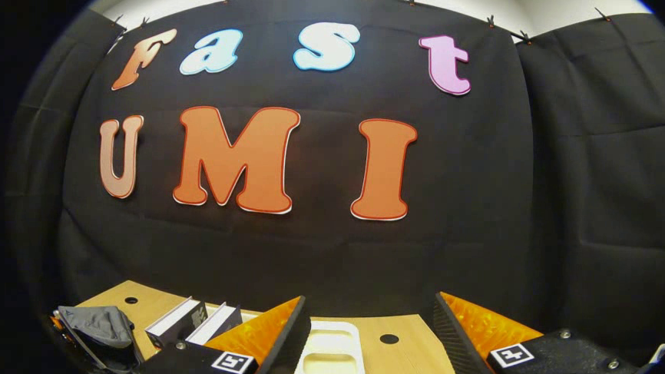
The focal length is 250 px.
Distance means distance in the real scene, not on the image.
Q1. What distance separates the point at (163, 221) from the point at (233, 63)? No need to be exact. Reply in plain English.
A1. distance from the point at (163, 221) to the point at (233, 63) is roughly 60 cm

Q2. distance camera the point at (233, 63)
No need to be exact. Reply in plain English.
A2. The range from the camera to the point at (233, 63) is 64 cm.

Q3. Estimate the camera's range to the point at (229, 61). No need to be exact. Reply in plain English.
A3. The camera sees the point at (229, 61) at a depth of 64 cm.

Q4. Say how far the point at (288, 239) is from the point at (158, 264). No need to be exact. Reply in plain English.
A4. The 3D distance between the point at (288, 239) and the point at (158, 264) comes to 52 cm.

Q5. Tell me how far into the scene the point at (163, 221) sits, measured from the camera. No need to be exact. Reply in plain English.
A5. In camera coordinates, the point at (163, 221) has a depth of 66 cm.

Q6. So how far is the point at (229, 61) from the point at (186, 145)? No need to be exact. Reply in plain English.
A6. The point at (186, 145) lies at a distance from the point at (229, 61) of about 32 cm.

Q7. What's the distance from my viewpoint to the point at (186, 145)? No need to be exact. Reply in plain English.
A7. The scene depth at the point at (186, 145) is 63 cm.

